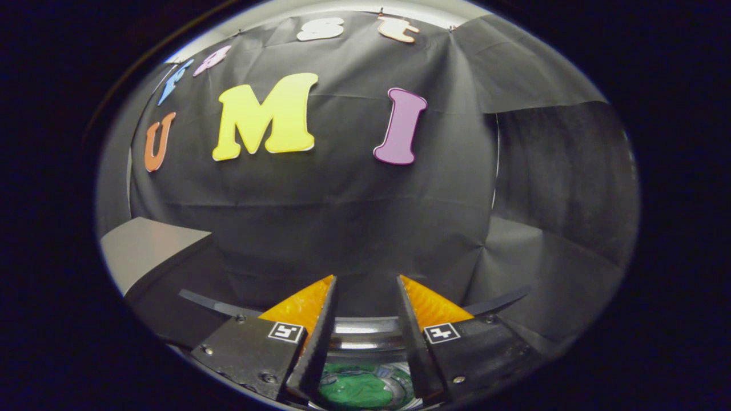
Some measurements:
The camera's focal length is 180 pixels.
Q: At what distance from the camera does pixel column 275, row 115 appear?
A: The depth is 0.427 m.
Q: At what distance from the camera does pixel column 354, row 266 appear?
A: The depth is 0.690 m.
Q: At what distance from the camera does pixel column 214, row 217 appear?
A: The depth is 0.490 m.
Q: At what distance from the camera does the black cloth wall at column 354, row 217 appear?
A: The depth is 0.622 m.
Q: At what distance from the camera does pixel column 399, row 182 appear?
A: The depth is 0.621 m.
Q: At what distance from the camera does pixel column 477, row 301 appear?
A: The depth is 0.524 m.
